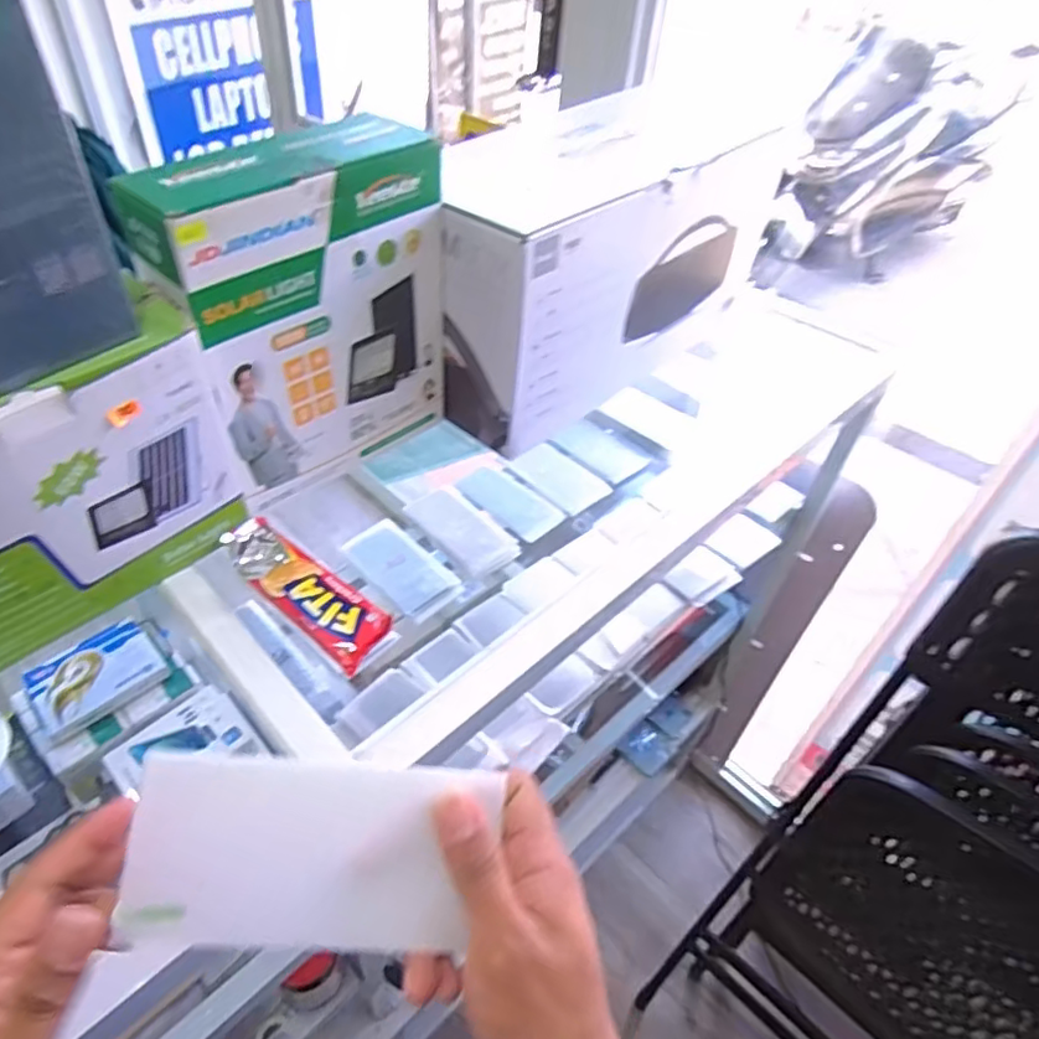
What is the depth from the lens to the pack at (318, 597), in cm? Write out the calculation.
Edge pixels: (239, 525), (372, 651)
Real size across the line of sight ≈ 15.3 cm
Size in pixels = √((372 - 239)² + (651 - 525)²) = 183 px
Focal length ≈ 700 px
Depth = focal length · real size / size in pixels = 700 · 15.3 / 183 = 58.5 cm
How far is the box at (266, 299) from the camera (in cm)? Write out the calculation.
Edge pixels: (275, 136), (275, 486)
Real size across the line of sight ≈ 30.6 cm
Size in pixels = 486 - 136 = 350 px
Depth = focal length · real size / size in pixels = 700 · 30.6 / 350 = 61.2 cm
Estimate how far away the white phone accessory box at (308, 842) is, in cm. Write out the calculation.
Edge pixels: (136, 803), (499, 825)
Real size across the line of sight ≈ 15.9 cm
Size in pixels = √((499 - 136)² + (825 - 803)²) = 364 px
Depth = focal length · real size / size in pixels = 700 · 15.9 / 364 = 30.6 cm
